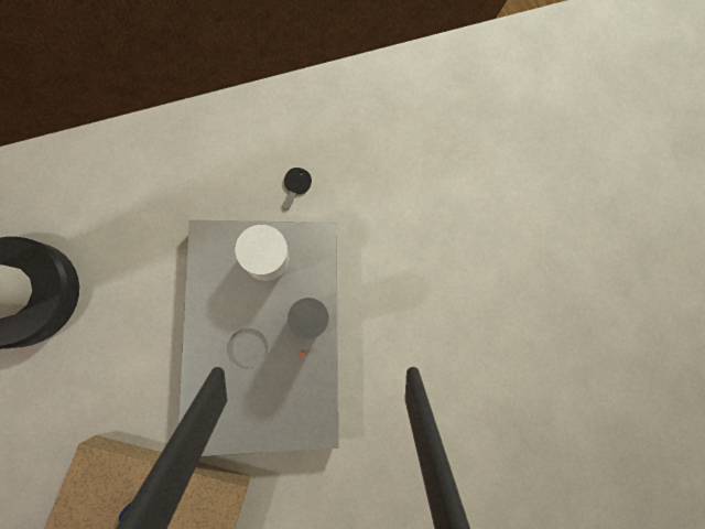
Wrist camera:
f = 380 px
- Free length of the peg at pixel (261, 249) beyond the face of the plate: 0.042 meters
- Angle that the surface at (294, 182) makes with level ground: 0°
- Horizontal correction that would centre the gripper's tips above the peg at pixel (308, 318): 0.025 meters
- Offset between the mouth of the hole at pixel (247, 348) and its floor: 0.004 meters
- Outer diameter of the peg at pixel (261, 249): 0.038 meters
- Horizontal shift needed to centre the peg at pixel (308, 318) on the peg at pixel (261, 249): 0.063 meters
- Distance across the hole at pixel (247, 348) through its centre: 0.033 meters
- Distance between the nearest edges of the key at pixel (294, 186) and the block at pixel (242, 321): 0.017 meters
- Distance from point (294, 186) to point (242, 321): 0.134 meters
